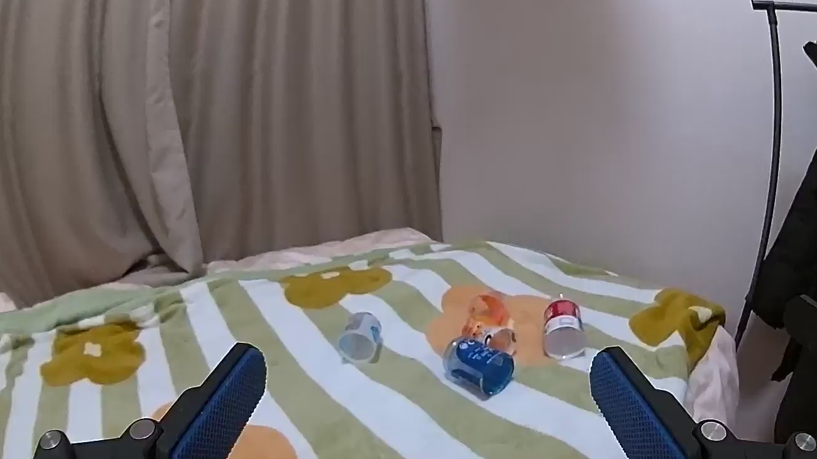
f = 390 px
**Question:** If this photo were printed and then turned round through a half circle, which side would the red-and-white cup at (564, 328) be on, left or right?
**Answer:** left

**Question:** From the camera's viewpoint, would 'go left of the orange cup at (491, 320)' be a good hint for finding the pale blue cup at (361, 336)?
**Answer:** yes

